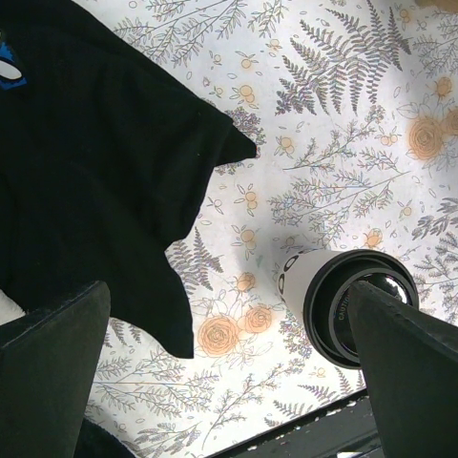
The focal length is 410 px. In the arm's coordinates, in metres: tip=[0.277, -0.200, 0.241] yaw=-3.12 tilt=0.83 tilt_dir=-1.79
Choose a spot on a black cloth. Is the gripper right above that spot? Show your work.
Black cloth: at (101, 145)
Spot straight below the gripper: (173, 237)
Offset right in the image ≈ -0.055 m
Offset up in the image ≈ 0.073 m
Image right, in the arm's axes = (cos(yaw), sin(yaw)) = (cos(-3.12), sin(-3.12)) = (-1.000, -0.022)
Image up, in the arm's axes = (-sin(yaw), cos(yaw)) = (0.022, -1.000)
Move = offset right · image right + offset up · image up = -0.055 · (-1.000, -0.022) + 0.073 · (0.022, -1.000) = (0.057, -0.072) m
Goal = tip + move = (0.277, -0.200) + (0.057, -0.072) = (0.334, -0.272) m
Length of the move = √(0.057² + (-0.072)²) = 0.092 m
Lined up (within 0.02 m)? 0.092 ≥ 0.02, so no
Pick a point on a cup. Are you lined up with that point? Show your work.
Cup: at (320, 272)
Spot straight below the gripper: (173, 237)
Offset right in the image ≈ 0.096 m
Offset up in the image ≈ -0.020 m
Image right, in the arm's axes = (cos(yaw), sin(yaw)) = (cos(-3.12), sin(-3.12)) = (-1.000, -0.022)
Image up, in the arm's axes = (-sin(yaw), cos(yaw)) = (0.022, -1.000)
Move = offset right · image right + offset up · image up = 0.096 · (-1.000, -0.022) + (-0.020) · (0.022, -1.000) = (-0.096, 0.018) m
Goal = tip + move = (0.277, -0.200) + (-0.096, 0.018) = (0.181, -0.182) m
Length of the move = √((-0.096)² + 0.018²) = 0.098 m
Lined up (within 0.02 m)? 0.098 ≥ 0.02, so no
